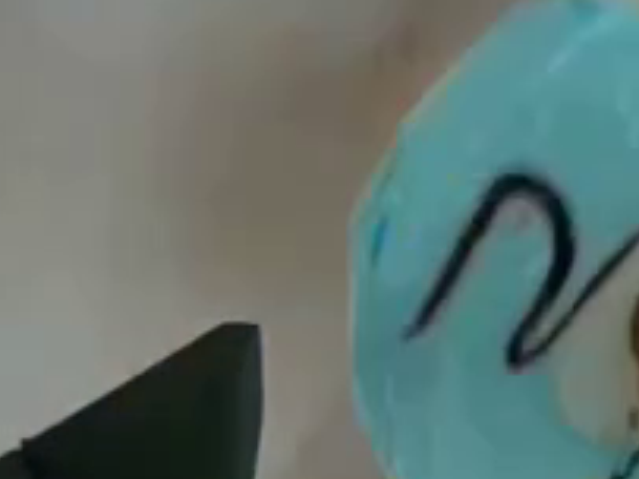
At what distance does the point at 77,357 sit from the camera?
14.5cm

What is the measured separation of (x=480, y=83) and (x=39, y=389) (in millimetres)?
80

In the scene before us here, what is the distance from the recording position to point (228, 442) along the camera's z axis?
9.4 cm

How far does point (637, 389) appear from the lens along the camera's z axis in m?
0.106

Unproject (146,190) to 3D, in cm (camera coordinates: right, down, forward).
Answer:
(-2.2, -0.6, 13.6)

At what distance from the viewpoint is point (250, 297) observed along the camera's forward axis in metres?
0.139

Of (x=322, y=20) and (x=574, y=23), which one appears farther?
(x=322, y=20)

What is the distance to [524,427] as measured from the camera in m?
0.109

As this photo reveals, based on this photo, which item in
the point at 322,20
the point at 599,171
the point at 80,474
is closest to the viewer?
the point at 80,474

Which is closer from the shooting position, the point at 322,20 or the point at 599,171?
the point at 599,171

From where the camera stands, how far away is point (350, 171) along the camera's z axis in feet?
0.432

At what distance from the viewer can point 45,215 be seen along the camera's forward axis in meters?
0.139

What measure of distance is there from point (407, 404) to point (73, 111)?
5.8cm

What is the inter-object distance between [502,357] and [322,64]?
1.75 inches

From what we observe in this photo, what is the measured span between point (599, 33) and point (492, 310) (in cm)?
3.0

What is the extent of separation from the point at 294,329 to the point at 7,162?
44mm

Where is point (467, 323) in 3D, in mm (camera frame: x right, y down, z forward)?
(16, 9, 107)

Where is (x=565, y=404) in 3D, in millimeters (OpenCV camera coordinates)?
(26, 18, 108)

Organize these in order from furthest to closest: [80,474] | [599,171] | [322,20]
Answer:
[322,20]
[599,171]
[80,474]

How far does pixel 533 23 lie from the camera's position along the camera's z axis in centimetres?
10.2

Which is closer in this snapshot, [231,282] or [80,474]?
[80,474]

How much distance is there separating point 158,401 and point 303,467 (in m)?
0.063

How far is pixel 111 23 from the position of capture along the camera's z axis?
13.0 centimetres
